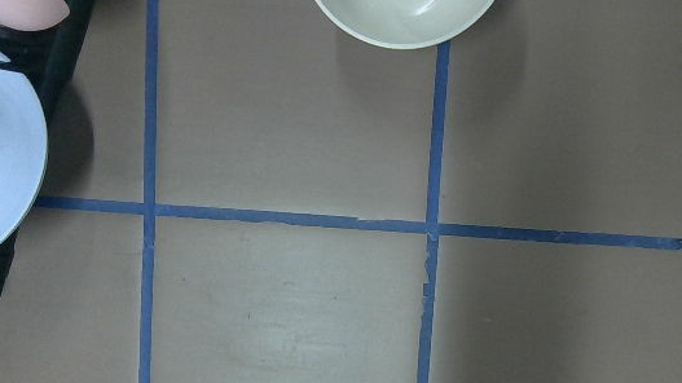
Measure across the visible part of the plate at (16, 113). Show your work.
Real span ≈ 12.0 cm
Edges: (17, 74), (17, 225)
Span in the image = 225 − 74 = 151 px
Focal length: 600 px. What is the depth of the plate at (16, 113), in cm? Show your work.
Distance = focal length × real span ÷ span in the image = 600 × 12.0 ÷ 151 = 47.7 cm
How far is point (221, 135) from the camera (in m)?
0.503
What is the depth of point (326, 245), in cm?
50.8
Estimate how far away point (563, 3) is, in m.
0.482
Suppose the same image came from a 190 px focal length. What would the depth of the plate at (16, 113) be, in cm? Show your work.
Distance = focal length × real span ÷ span in the image = 190 × 12.0 ÷ 151 = 15.1 cm
